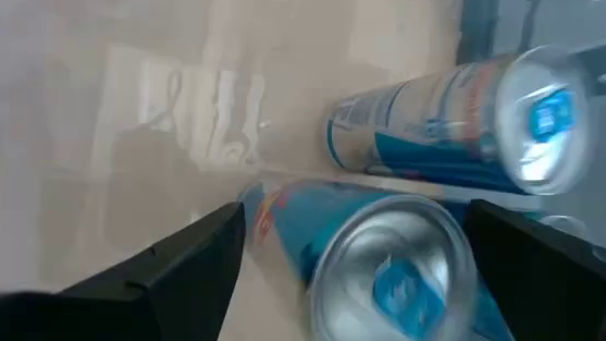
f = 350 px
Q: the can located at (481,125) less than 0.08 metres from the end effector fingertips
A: yes
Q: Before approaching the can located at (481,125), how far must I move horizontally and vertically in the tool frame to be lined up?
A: 0.044 metres right, 0.025 metres up
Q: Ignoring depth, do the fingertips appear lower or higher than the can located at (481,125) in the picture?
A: lower
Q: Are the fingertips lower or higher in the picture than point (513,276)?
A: higher
